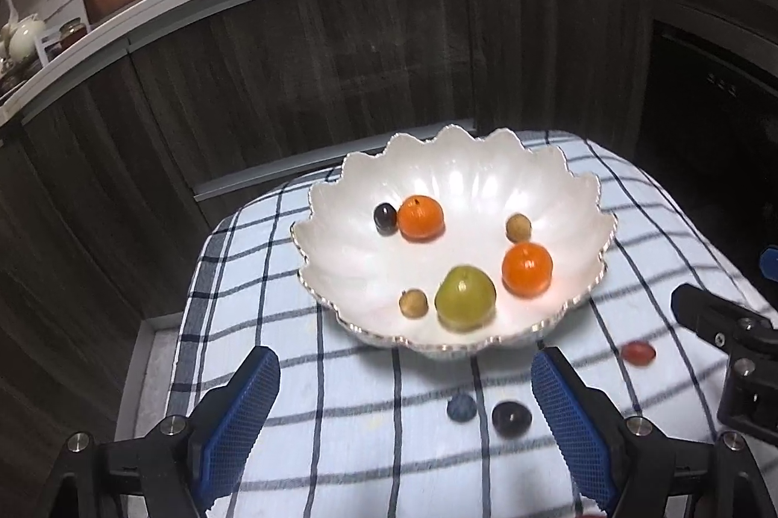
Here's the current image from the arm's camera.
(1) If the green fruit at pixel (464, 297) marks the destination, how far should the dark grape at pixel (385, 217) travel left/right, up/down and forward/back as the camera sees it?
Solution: Right: 0.064 m, down: 0.069 m and back: 0.105 m.
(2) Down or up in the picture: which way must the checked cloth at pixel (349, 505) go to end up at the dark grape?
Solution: Up.
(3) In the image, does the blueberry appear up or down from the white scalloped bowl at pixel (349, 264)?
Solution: Down.
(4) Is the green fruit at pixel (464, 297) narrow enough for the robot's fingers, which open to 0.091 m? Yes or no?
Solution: Yes.
